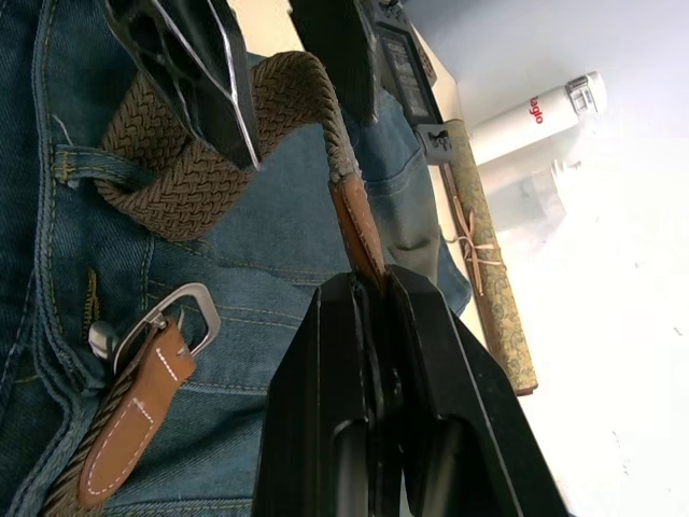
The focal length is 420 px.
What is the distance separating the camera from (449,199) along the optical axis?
0.59m

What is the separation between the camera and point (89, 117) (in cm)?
16.8

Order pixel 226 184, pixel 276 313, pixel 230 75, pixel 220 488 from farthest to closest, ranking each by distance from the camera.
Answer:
pixel 276 313, pixel 220 488, pixel 226 184, pixel 230 75

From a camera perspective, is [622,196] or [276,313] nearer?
[276,313]

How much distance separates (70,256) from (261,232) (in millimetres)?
125

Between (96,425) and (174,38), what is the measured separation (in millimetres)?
118

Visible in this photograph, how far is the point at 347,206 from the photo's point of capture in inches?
3.61

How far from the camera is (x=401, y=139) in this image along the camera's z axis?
0.44 m

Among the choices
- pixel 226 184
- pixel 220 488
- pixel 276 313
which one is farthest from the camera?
pixel 276 313

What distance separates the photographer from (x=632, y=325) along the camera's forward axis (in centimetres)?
55.2

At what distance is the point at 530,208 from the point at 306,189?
416 millimetres

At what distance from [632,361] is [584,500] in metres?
0.19

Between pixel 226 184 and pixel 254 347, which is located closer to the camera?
pixel 226 184

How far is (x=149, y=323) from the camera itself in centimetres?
15.5

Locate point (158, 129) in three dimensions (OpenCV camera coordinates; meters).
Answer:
(-0.066, -0.044, 0.150)

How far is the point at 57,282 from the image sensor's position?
0.472 ft

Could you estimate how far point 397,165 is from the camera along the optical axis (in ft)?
1.32

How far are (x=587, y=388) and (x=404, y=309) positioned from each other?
1.983 ft

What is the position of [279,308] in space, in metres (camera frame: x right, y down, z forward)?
(-0.038, 0.031, 0.246)

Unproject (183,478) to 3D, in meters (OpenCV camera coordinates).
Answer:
(-0.065, 0.091, 0.170)

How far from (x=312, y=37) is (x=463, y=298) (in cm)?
41.7

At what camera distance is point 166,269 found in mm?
180

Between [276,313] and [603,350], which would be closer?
[276,313]
